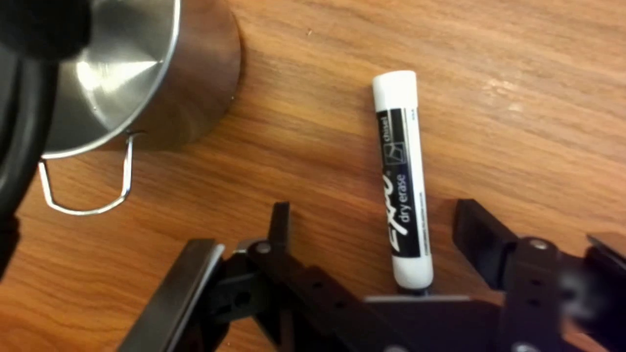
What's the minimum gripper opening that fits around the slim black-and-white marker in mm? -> 17 mm
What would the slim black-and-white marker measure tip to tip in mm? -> Roughly 98 mm at its longest.
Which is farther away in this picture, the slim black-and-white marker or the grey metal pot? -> The grey metal pot is more distant.
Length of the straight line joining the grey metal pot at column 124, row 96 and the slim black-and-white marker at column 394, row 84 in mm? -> 139 mm
